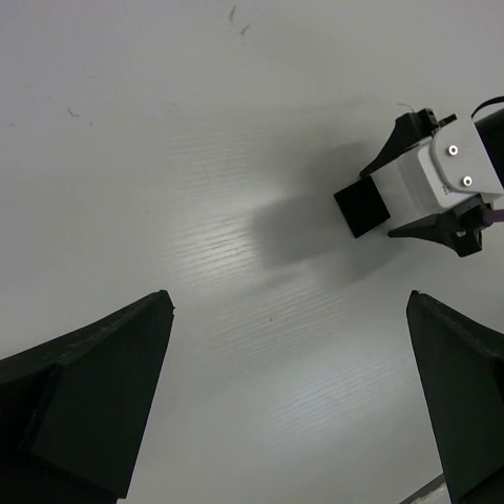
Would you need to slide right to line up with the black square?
Yes

